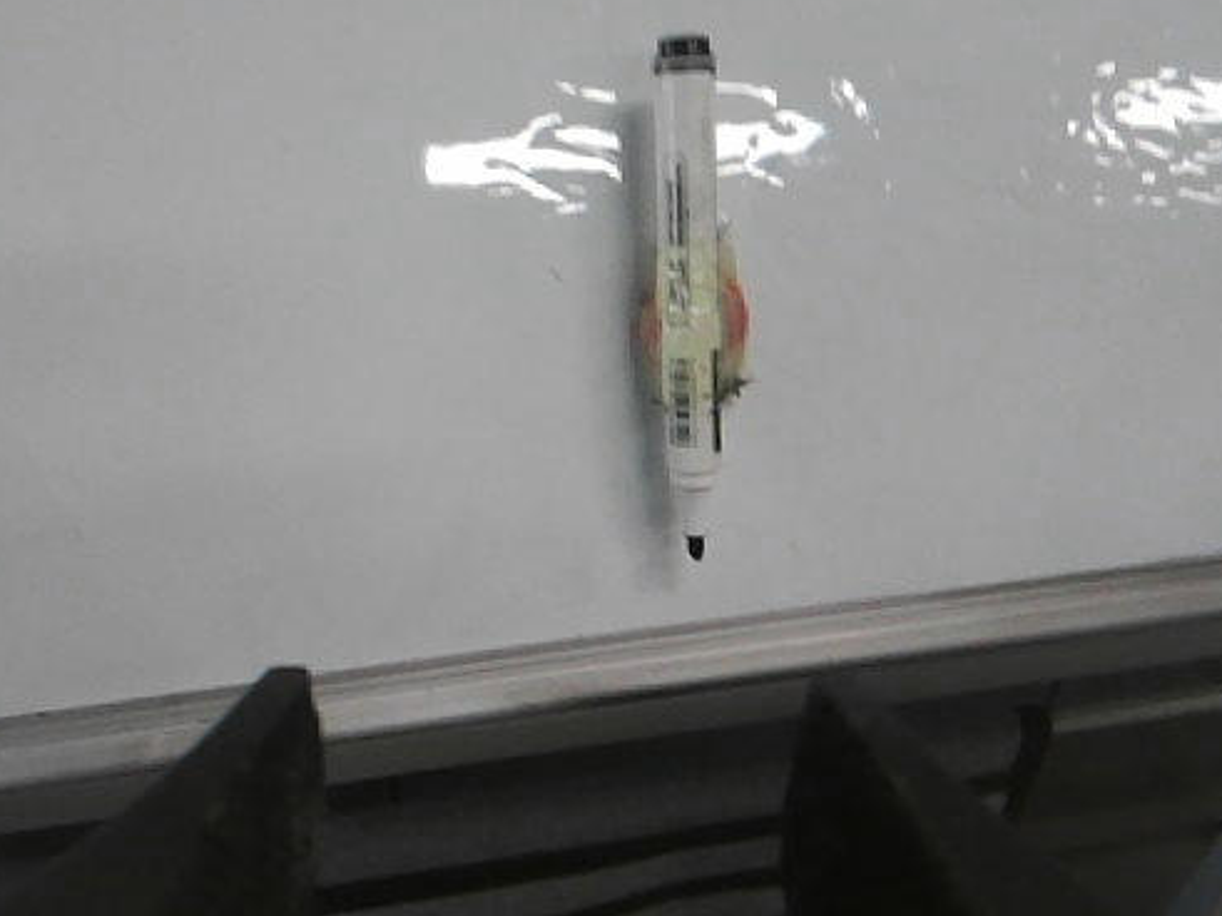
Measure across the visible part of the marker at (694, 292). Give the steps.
Actual size ≈ 13.6 cm
Edges: (694, 36), (694, 558)
Apparent size = 558 - 36 = 522 px
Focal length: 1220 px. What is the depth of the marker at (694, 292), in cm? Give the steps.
Depth = focal length · actual size / apparent size = 1220 · 13.6 / 522 = 31.8 cm
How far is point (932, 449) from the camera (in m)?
0.35
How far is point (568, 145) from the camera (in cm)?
32.1
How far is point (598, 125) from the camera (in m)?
0.32
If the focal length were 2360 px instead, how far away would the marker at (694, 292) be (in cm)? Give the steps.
Depth = focal length · actual size / apparent size = 2360 · 13.6 / 522 = 61.5 cm
